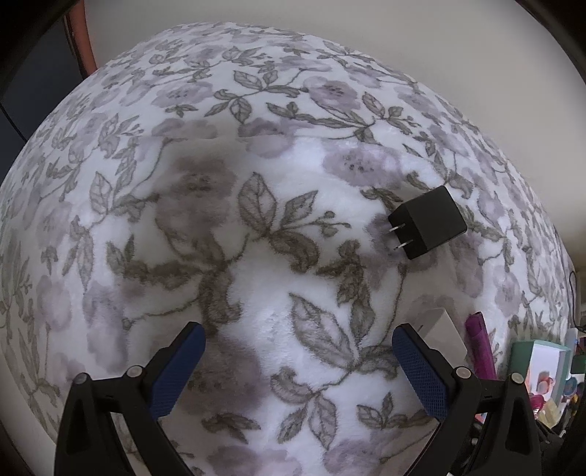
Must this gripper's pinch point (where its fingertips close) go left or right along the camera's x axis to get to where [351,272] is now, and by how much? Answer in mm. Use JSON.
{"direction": "right", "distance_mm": 35}

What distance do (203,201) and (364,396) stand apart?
0.17 m

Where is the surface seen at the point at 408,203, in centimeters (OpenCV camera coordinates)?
(7.6, -3.7, 13.7)

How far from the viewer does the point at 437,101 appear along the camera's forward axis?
238mm

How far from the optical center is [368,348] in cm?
13.1

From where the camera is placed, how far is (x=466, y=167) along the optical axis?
0.654 feet

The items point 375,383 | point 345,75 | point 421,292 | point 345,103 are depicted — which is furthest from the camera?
point 345,75

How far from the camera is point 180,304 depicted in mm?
122

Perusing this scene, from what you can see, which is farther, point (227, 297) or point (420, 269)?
point (420, 269)

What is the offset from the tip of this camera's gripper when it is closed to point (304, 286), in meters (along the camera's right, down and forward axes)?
(0.005, -0.017, 0.006)

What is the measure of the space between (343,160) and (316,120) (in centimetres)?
5.5

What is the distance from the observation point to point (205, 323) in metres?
0.12

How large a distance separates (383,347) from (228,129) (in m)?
0.20

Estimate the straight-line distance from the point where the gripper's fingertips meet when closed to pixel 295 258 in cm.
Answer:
3.6

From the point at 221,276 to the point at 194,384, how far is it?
6.9 cm

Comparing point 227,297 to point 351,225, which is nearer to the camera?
point 227,297

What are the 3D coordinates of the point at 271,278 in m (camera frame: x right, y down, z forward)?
(-0.015, 0.012, 0.135)

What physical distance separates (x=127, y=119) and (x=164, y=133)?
0.241 ft

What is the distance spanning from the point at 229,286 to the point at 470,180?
0.896ft

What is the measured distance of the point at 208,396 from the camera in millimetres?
109

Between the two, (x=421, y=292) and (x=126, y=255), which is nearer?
(x=126, y=255)

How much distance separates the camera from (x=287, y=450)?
4.12 inches

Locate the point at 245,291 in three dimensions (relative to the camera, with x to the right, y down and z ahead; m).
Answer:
(-0.030, 0.020, 0.130)

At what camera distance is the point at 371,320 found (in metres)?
0.14

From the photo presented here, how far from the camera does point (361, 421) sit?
0.382 feet

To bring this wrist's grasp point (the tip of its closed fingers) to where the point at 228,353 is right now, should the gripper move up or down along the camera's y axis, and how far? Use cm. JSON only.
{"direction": "down", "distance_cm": 2.1}

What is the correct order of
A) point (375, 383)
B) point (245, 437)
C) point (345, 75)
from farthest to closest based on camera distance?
1. point (345, 75)
2. point (375, 383)
3. point (245, 437)
